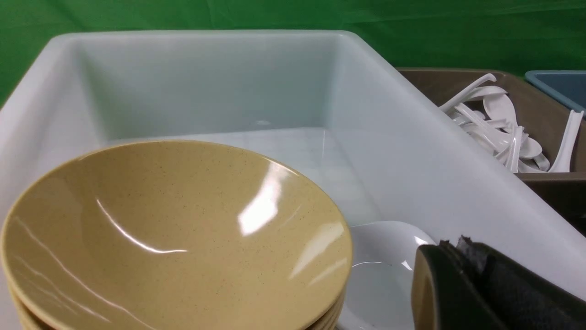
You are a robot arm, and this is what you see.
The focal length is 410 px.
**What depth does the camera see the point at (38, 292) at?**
0.228 m

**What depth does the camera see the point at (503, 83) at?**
0.676 m

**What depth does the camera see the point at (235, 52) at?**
0.572 m

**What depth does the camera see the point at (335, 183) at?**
0.544 m

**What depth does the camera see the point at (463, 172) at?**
0.356 m

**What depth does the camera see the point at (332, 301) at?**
0.245 m

